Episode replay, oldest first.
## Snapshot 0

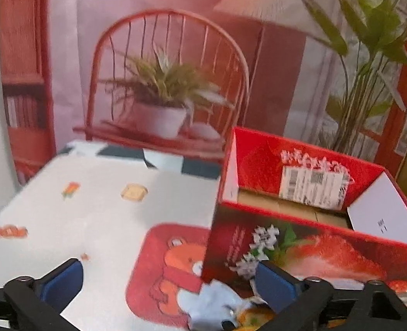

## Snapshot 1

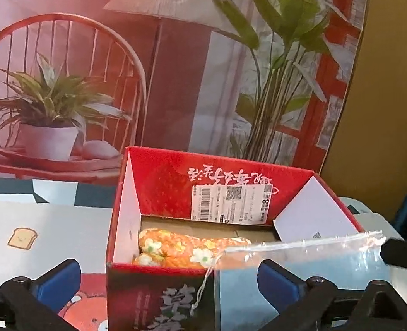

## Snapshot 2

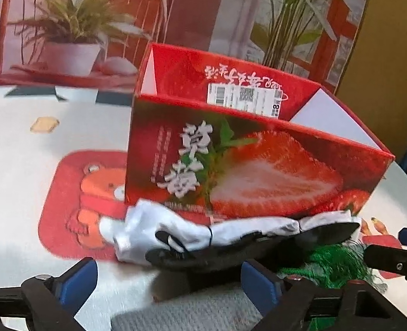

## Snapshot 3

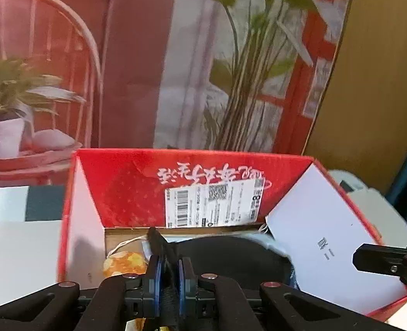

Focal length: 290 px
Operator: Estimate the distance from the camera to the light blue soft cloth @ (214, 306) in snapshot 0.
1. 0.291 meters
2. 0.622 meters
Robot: 1
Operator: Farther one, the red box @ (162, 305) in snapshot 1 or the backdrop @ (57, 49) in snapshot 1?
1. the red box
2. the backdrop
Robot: 2
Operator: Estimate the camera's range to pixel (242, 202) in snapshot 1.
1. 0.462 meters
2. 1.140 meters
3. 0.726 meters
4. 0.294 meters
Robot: 1
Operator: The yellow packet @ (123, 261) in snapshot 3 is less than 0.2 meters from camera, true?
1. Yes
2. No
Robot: 2
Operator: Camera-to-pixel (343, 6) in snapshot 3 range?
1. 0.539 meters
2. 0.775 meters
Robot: 1
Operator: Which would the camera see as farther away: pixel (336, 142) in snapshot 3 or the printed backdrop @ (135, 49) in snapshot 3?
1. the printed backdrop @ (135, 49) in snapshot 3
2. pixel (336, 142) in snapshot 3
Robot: 2
